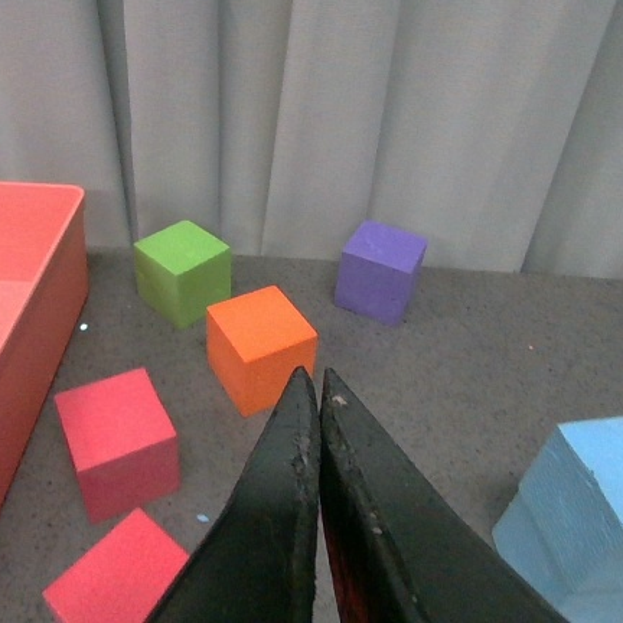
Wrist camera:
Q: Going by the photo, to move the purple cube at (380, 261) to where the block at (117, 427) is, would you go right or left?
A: left
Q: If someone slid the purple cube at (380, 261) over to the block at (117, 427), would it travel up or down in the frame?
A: down
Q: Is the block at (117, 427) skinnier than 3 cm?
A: nope
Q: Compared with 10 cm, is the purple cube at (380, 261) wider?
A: nope
